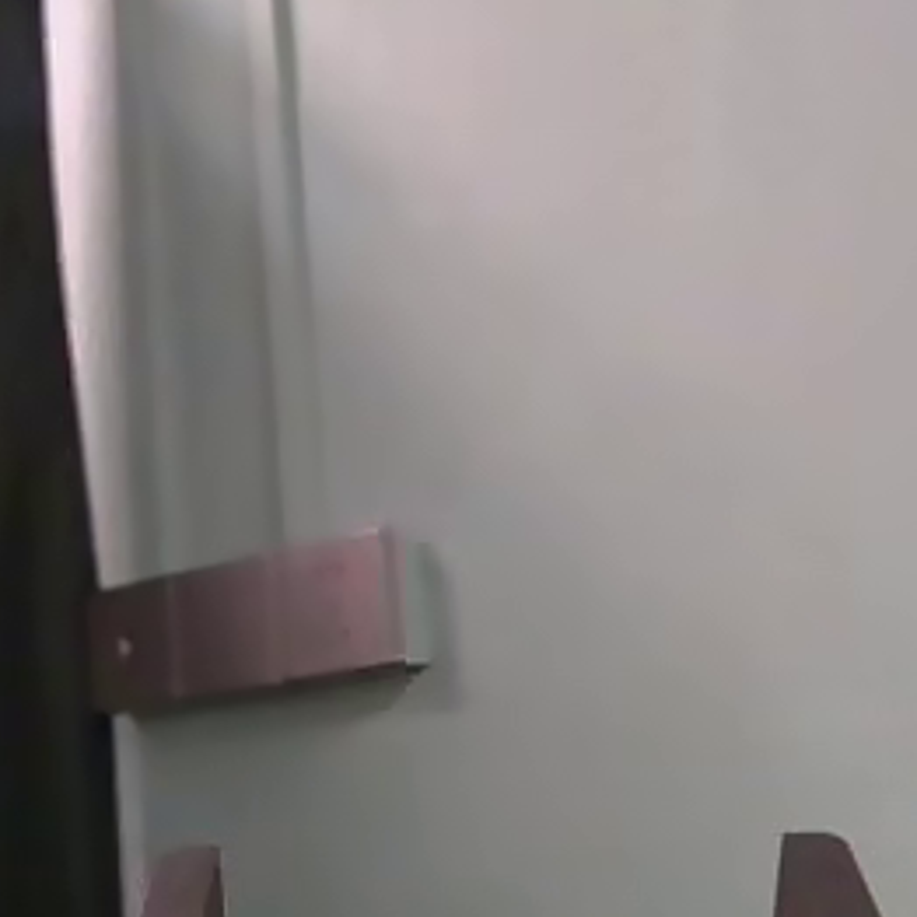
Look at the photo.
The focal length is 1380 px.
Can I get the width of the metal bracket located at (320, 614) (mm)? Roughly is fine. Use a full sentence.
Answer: The true width of the metal bracket located at (320, 614) is 88 mm.
